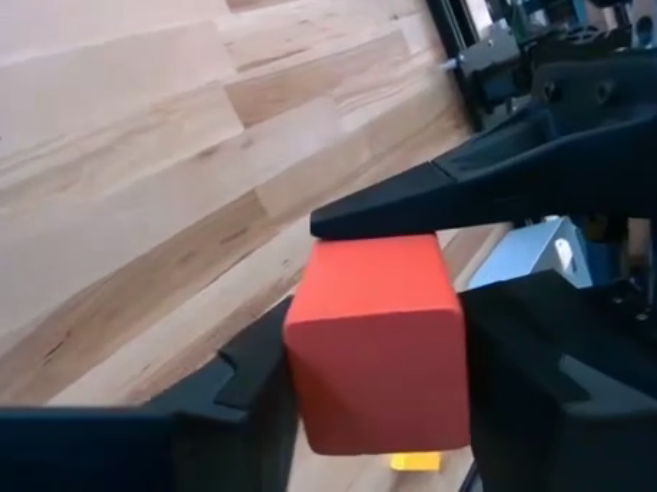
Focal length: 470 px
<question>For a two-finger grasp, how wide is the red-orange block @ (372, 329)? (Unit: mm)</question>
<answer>Approx. 29 mm</answer>
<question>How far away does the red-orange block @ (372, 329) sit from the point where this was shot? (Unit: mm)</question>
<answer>Approx. 75 mm</answer>
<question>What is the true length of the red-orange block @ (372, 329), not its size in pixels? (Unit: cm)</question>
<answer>Approx. 4.5 cm</answer>
